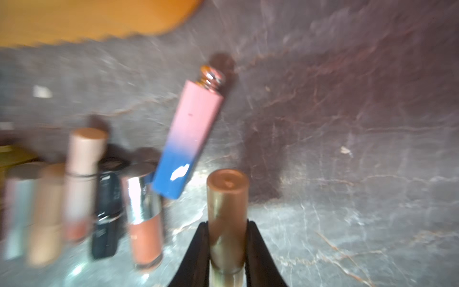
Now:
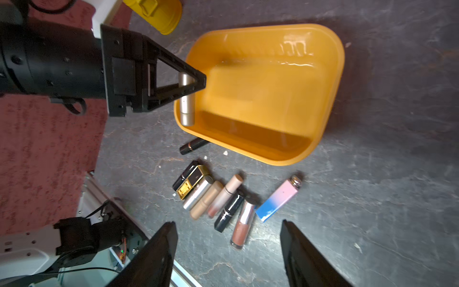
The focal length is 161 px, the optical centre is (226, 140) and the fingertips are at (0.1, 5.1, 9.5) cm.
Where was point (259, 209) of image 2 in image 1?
[159, 177]
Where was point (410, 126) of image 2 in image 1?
out of view
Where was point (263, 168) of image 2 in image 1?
[137, 86]
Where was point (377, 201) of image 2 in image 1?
[367, 48]
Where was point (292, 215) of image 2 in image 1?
[227, 155]
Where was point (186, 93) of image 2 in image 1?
out of view
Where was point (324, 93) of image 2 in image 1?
out of view
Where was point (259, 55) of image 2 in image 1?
out of view
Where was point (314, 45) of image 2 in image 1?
out of view
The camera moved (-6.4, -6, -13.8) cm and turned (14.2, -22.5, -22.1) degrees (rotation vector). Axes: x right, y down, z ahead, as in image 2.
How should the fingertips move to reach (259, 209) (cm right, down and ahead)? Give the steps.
In image 1: (159, 177)
Lens distortion: small
Corrected for the turn = (159, 177) rotated by (-14.2, 22.5, 22.1) degrees = (206, 200)
Parallax in x = 206 - 259 = -53 px
Pixels from centre = 206 - 226 = -20 px
Depth = (focal length * move right - pixels from centre * move ahead) / parallax = (161 * (-6.4) - (-20) * (-13.8)) / (-53) = (-1030.4 - 276) / (-53) = -1306.4 / (-53) = 24.6 cm
Right of the camera: about 5.2 cm
Down from the camera: about 9.9 cm
Offset = (right, down, depth) - fingertips = (5.2, 9.9, 24.6) - (0.1, 5.1, 9.5) = (5.1, 4.8, 15.1) cm
Between the fingers? no
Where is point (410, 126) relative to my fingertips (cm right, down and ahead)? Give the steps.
In image 1: out of view, so can't triangulate
Estimated depth: about 18.7 cm
Right of the camera = (x - centre x) * depth / focal length = (410 - 226) * 18.7 / 161 = 21.4 cm
Down from the camera = (y - centre y) * depth / focal length = (126 - 140) * 18.7 / 161 = -1.6 cm
Offset = (right, down, depth) - fingertips = (21.4, -1.6, 18.7) - (0.1, 5.1, 9.5) = (21.3, -6.7, 9.2) cm
Between the fingers? no
